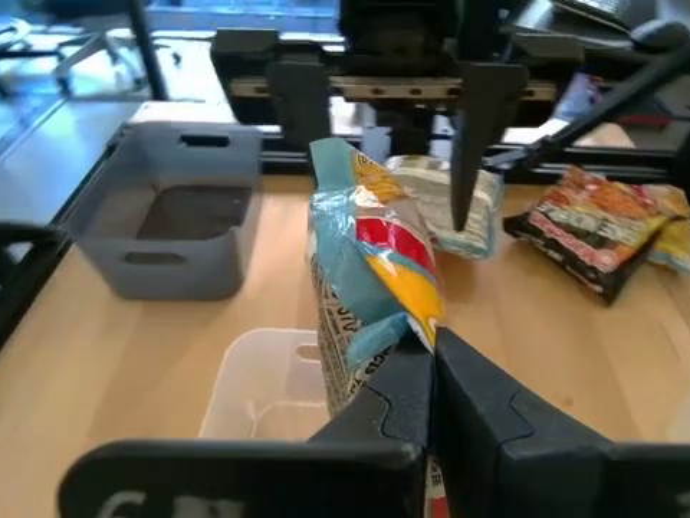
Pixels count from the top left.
Distance of the dark grey tray @ 177,216 from the lens?
(A) 53.6cm
(B) 25.4cm
A
how about the point at 154,435, is it farther than 30cm from the camera
(A) No
(B) Yes
B
Tell me the distance from the viewpoint to the point at 293,117.
(A) 23.1cm
(B) 88.7cm
(C) 45.3cm
A
Tell me if the point at 278,279 is beyond 100cm from the camera.
(A) Yes
(B) No
B
